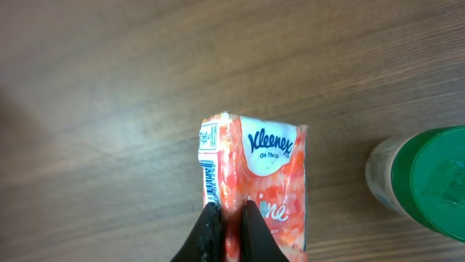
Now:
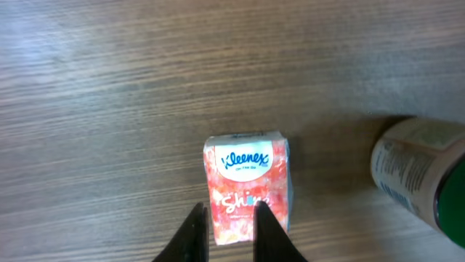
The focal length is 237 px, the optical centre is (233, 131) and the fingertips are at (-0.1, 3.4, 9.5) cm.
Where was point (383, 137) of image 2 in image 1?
[370, 156]
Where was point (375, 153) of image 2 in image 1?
[365, 169]
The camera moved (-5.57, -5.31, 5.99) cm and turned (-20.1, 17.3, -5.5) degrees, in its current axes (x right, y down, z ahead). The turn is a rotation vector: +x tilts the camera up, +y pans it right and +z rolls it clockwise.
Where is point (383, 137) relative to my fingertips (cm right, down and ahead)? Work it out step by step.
Match in image 1: (370, 156)
Lens distortion: small
Without the rotation = (370, 156) rotated by (20.1, -17.3, 5.5) degrees = (289, 82)
Shift in x = 289 - 383 = -94 px
Pixels from centre = 289 - 233 = 56 px
Depth = (focal length * move right - pixels from centre * move ahead) / shift = (237 * (-5.57) - 56 * 5.99) / (-94) = (-1320.09 - 335.44) / (-94) = -1655.53 / (-94) = 17.6 cm
Right of the camera ≈ 11.3 cm
Down from the camera ≈ 0.4 cm
Offset = (right, down, depth) - fingertips = (11.3, 0.4, 17.6) - (-0.1, 3.4, 9.5) = (11.4, -3.0, 8.1) cm
Would the fingertips close on that exact spot? no
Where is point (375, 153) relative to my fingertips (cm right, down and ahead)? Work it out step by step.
Match in image 1: (365, 169)
Lens distortion: small
Without the rotation = (365, 169) rotated by (20.1, -17.3, 5.5) degrees = (282, 93)
Shift in x = 282 - 375 = -93 px
Pixels from centre = 282 - 233 = 49 px
Depth = (focal length * move right - pixels from centre * move ahead) / shift = (237 * (-5.57) - 49 * 5.99) / (-93) = (-1320.09 - 293.51) / (-93) = -1613.6 / (-93) = 17.4 cm
Right of the camera = (x - centre x) * depth / focal length = (375 - 233) * 17.4 / 237 = 10.4 cm
Down from the camera = (y - centre y) * depth / focal length = (153 - 131) * 17.4 / 237 = 1.6 cm
Offset = (right, down, depth) - fingertips = (10.4, 1.6, 17.4) - (-0.1, 3.4, 9.5) = (10.5, -1.8, 7.9) cm
Would the fingertips close on that exact spot? no
